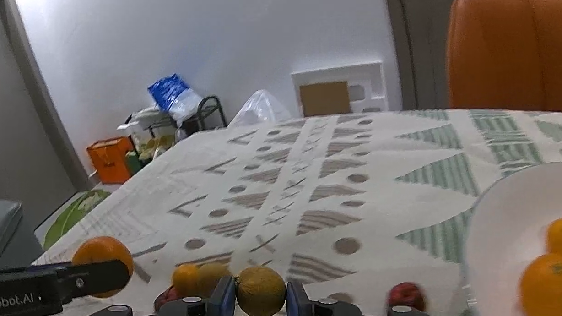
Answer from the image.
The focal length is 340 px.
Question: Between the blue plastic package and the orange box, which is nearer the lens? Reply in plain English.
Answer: Of the orange box and the blue plastic package, the one in front from the camera's view is the blue plastic package.

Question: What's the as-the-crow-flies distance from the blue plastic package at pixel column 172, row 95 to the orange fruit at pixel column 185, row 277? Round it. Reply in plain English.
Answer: The orange fruit at pixel column 185, row 277 lies at a distance from the blue plastic package at pixel column 172, row 95 of about 179cm.

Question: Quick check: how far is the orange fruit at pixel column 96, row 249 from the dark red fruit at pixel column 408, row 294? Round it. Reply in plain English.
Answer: The actual distance between the orange fruit at pixel column 96, row 249 and the dark red fruit at pixel column 408, row 294 is close to 19cm.

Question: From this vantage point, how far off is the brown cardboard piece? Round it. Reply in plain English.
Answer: The distance between the lens and the brown cardboard piece is 160cm.

